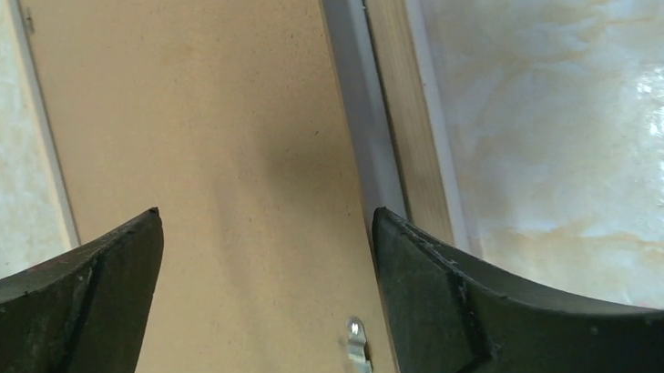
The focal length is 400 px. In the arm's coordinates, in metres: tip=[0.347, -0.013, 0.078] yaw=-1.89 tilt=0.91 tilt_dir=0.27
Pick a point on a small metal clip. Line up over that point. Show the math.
Small metal clip: at (356, 335)
Going straight down, the gripper lands at: (324, 194)
Error right in the image ≈ 0.018 m
Error up in the image ≈ -0.068 m
Image right, in the arm's axes = (cos(yaw), sin(yaw)) = (cos(-1.89), sin(-1.89)) = (-0.314, -0.949)
Image up, in the arm's axes = (-sin(yaw), cos(yaw)) = (0.949, -0.314)
Move = error right × image right + error up × image up = 0.018 × (-0.314, -0.949) + (-0.068) × (0.949, -0.314) = (-0.070, 0.004) m
Goal = tip + move = (0.347, -0.013) + (-0.070, 0.004) = (0.277, -0.009) m
Length of the move = √((-0.070)² + 0.004²) = 0.070 m
Lined up to begin with (within 0.02 m)? 0.070 ≥ 0.02, so no
